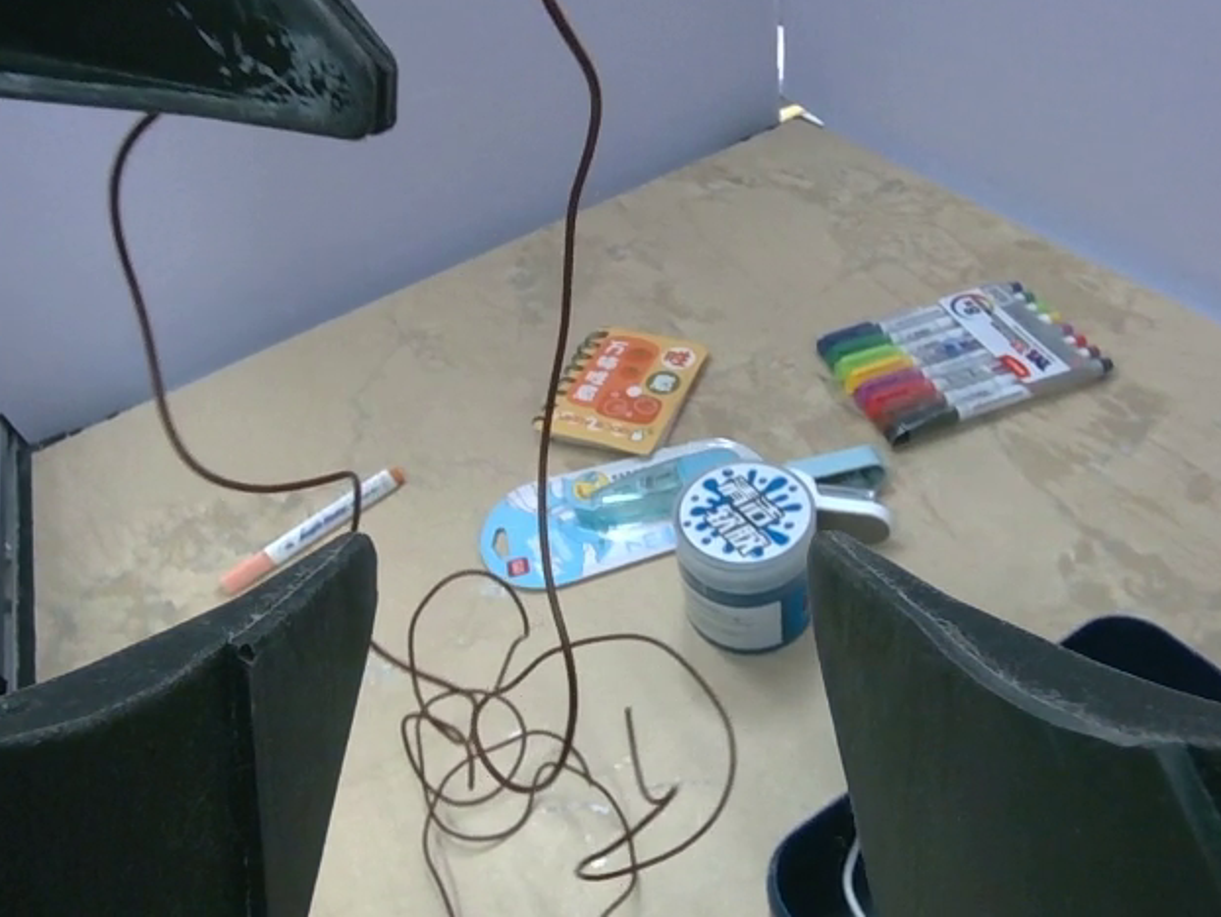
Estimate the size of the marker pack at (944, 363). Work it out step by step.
Real size ≈ 14.5 cm
Edge pixels: (846, 396), (1066, 323)
Size in pixels = √((1066 - 846)² + (396 - 323)²) = 232 px
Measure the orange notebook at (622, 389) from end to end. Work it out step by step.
Real size ≈ 8.2 cm
Edge pixels: (562, 377), (682, 402)
Size in pixels = √((682 - 562)² + (402 - 377)²) = 123 px
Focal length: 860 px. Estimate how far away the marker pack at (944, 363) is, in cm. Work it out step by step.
Distance from the camera = focal length × real size / size in pixels = 860 × 14.5 / 232 = 53.8 cm
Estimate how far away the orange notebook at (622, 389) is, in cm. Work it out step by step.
Distance from the camera = focal length × real size / size in pixels = 860 × 8.2 / 123 = 57.3 cm
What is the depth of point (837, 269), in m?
0.614
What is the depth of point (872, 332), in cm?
53.6
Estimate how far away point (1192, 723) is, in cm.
6.5
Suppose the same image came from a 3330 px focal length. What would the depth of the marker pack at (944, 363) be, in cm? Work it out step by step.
Distance from the camera = focal length × real size / size in pixels = 3330 × 14.5 / 232 = 208.1 cm
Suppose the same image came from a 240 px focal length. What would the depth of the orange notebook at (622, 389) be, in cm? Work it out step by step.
Distance from the camera = focal length × real size / size in pixels = 240 × 8.2 / 123 = 16.0 cm
